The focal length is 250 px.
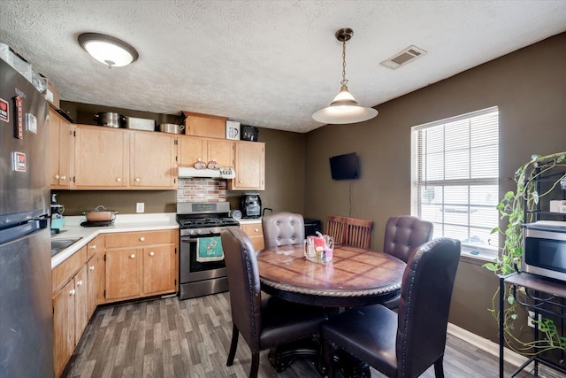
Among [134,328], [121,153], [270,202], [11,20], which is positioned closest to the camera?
[11,20]

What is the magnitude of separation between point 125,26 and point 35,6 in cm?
47

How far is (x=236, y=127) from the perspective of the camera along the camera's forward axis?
12.9 ft

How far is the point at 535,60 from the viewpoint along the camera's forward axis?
1.92m

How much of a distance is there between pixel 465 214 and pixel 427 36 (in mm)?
1660

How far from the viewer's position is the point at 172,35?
182 cm

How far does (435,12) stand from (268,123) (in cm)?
291

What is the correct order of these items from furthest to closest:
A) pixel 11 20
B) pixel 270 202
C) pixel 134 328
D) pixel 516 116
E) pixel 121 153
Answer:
pixel 270 202 → pixel 121 153 → pixel 134 328 → pixel 516 116 → pixel 11 20

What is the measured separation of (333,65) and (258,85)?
85 cm

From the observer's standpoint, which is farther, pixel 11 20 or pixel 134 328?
pixel 134 328

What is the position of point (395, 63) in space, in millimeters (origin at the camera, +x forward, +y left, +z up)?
(2193, -992, 1105)

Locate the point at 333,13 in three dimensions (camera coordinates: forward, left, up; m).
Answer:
(1.59, -0.32, 1.12)

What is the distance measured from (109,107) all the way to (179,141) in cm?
101

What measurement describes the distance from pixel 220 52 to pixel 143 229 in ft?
7.24

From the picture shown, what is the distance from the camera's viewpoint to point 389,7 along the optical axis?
153 centimetres

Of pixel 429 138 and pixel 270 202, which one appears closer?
pixel 429 138

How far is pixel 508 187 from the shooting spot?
6.75 feet

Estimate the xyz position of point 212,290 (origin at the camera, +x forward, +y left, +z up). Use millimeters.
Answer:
(3279, 925, -1338)

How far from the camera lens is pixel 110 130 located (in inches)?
123

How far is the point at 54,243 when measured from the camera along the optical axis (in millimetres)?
2145

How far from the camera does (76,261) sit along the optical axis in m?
2.03

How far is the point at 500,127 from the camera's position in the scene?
2.10 meters

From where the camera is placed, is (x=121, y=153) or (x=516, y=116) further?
(x=121, y=153)
